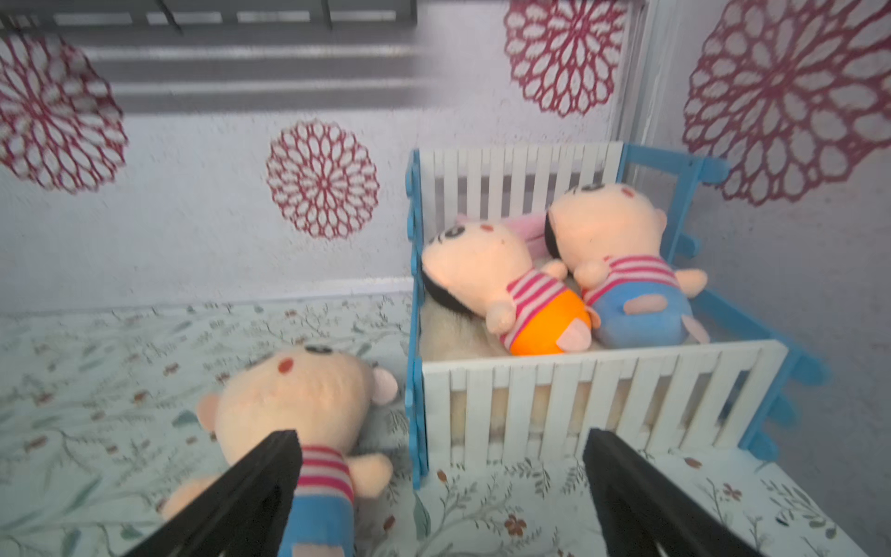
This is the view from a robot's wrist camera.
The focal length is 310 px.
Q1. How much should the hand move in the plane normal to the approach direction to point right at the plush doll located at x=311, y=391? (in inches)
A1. left by 3.8 inches, down by 3.3 inches

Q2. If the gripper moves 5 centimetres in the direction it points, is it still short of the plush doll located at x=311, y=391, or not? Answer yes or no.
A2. yes

